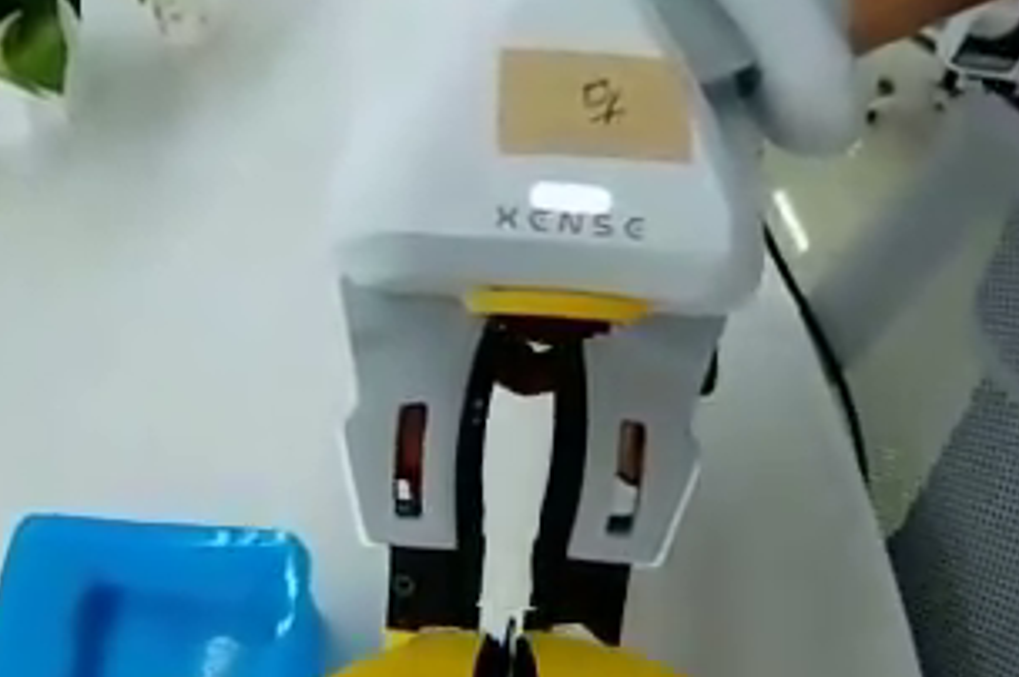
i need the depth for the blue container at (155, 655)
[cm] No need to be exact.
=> 23 cm.
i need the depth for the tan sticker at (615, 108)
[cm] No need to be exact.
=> 9 cm.
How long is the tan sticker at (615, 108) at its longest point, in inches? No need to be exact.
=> 1 in.
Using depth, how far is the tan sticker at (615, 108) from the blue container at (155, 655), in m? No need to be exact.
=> 0.26 m.
